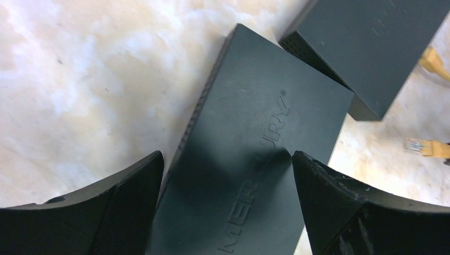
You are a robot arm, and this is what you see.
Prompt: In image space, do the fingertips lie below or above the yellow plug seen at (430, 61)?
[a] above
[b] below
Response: b

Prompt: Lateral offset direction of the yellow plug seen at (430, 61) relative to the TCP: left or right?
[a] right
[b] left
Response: a

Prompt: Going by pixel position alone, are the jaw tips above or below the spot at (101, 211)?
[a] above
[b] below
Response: a

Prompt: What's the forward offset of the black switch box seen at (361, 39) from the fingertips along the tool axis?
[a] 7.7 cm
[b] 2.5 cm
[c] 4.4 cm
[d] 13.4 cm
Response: a

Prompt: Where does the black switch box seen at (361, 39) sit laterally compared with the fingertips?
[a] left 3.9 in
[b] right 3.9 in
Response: b

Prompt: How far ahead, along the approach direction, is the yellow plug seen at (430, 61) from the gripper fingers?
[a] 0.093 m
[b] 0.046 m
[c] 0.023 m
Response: a

